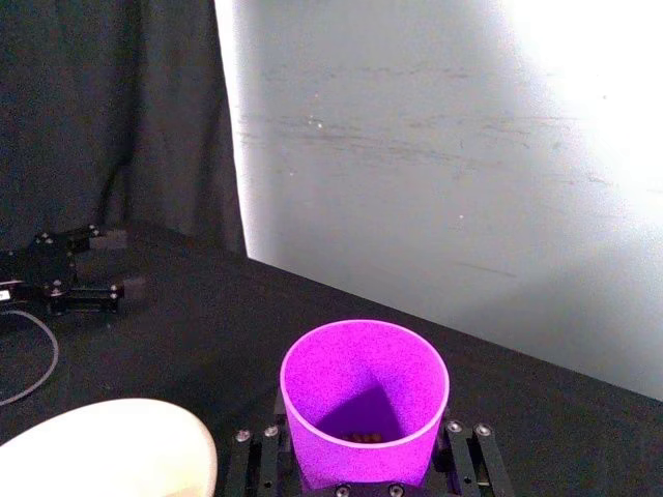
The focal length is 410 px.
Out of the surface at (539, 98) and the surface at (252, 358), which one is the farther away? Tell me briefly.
The surface at (539, 98), I'd say.

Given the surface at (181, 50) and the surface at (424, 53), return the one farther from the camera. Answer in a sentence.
The surface at (181, 50) lies farther out.

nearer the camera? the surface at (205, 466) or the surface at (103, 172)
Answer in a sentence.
The surface at (205, 466) is closest.

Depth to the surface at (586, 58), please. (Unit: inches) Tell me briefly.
21.9 inches.

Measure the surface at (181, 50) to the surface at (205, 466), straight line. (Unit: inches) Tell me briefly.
Roughly 33.1 inches in a straight line.

